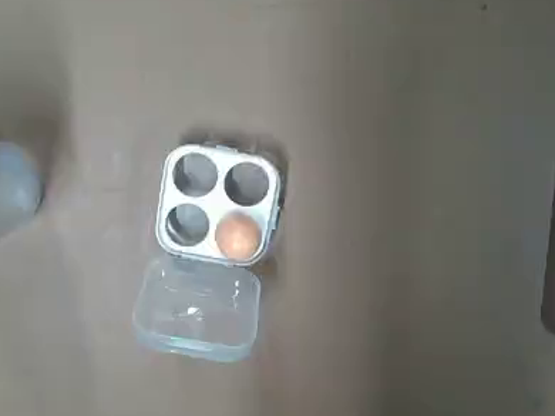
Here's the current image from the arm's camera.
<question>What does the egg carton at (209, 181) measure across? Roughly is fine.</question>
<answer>0.11 m</answer>
